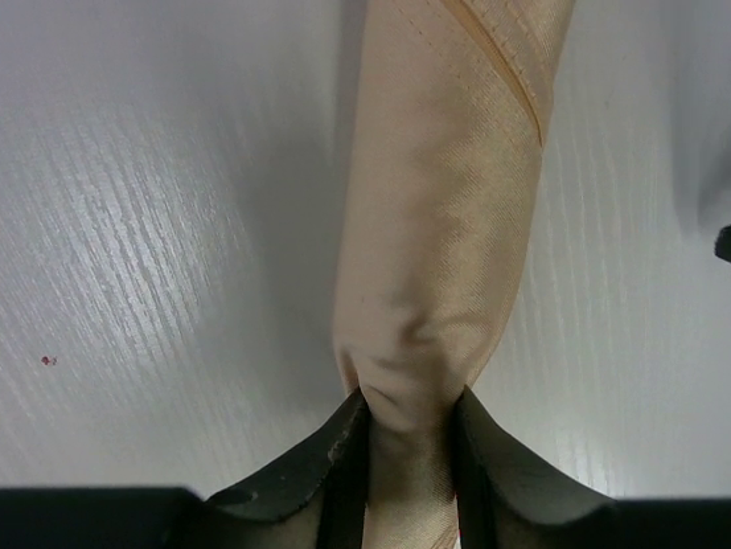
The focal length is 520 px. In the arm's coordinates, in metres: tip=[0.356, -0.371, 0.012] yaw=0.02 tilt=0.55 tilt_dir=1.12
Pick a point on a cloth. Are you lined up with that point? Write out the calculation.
Cloth: pixel (439, 199)
Spot straight below the gripper: (407, 384)
Gap right in the image ≈ 0.003 m
Gap up in the image ≈ 0.055 m
Image right, in the arm's axes = (cos(yaw), sin(yaw)) = (cos(0.02), sin(0.02)) = (1.000, 0.020)
Image up, in the arm's axes = (-sin(yaw), cos(yaw)) = (-0.020, 1.000)
Move = gap right · image right + gap up · image up = 0.003 · (1.000, 0.020) + 0.055 · (-0.020, 1.000) = (0.002, 0.055) m
Target = tip + move = (0.356, -0.371) + (0.002, 0.055) = (0.358, -0.316) m
Length of the move = √(0.002² + 0.055²) = 0.055 m
Lined up (within 0.02 m)? 0.055 ≥ 0.02, so no
